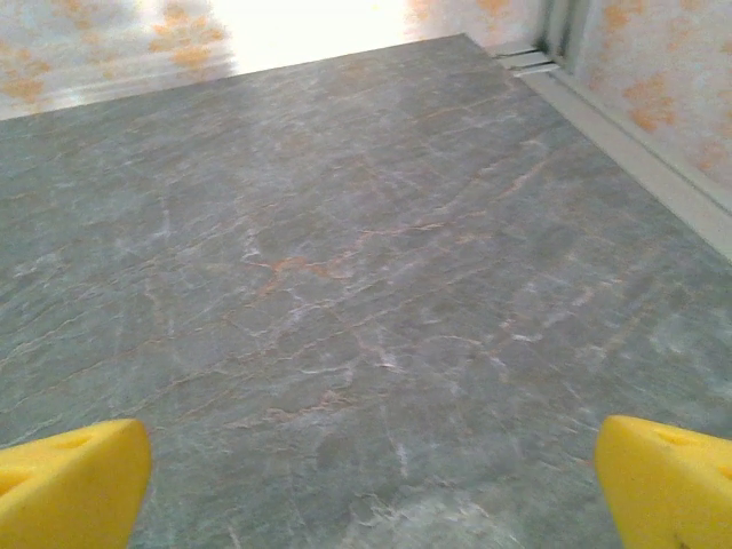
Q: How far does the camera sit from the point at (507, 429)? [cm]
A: Approximately 16.6 cm.
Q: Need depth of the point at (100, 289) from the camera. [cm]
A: Approximately 23.4 cm.
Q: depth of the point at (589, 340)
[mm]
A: Approximately 189 mm.
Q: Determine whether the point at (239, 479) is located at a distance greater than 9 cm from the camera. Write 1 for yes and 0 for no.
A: 1
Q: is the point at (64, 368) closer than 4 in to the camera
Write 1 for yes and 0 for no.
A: 0
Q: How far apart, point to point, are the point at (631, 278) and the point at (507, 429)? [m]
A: Approximately 0.102 m.
